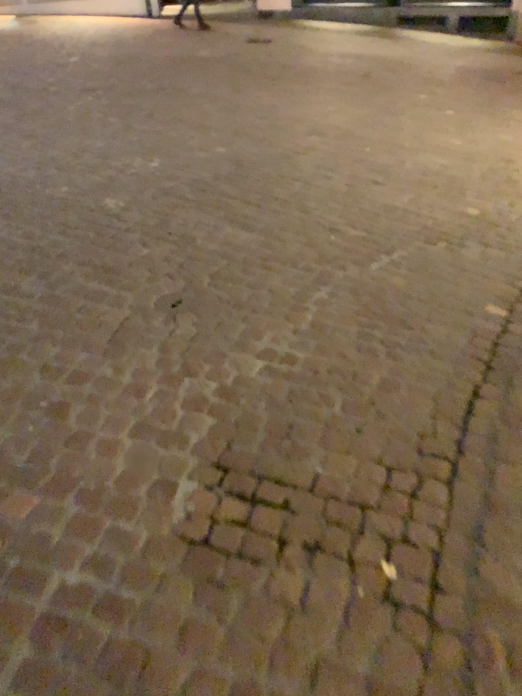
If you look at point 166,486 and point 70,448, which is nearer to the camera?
point 166,486

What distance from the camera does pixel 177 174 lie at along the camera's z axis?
13.6 feet

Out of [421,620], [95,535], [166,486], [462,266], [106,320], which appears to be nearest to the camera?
[421,620]

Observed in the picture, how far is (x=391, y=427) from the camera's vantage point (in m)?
1.89

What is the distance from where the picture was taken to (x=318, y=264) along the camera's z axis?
294 centimetres

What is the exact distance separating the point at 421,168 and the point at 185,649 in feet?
13.4

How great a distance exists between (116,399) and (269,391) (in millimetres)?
531

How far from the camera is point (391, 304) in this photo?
2.59 m

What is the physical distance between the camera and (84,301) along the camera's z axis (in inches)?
100.0

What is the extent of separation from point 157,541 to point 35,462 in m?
0.49

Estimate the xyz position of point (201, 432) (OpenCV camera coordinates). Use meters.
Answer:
(-0.19, 0.30, 1.84)

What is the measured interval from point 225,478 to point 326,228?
2.05 meters

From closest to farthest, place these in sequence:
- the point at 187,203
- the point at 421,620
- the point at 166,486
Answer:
the point at 421,620 < the point at 166,486 < the point at 187,203

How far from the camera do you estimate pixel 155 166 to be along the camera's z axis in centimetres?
429

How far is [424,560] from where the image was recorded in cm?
145

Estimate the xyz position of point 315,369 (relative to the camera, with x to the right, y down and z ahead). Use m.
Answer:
(0.21, 0.11, 2.15)

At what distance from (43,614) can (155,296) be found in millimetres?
1543

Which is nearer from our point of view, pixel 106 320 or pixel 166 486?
pixel 166 486

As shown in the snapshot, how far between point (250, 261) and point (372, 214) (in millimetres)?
1061

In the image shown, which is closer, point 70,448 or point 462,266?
point 70,448

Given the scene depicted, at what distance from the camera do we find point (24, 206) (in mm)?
3559

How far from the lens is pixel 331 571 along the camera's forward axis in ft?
4.64

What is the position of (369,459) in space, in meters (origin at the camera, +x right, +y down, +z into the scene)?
(0.34, 0.37, 1.76)
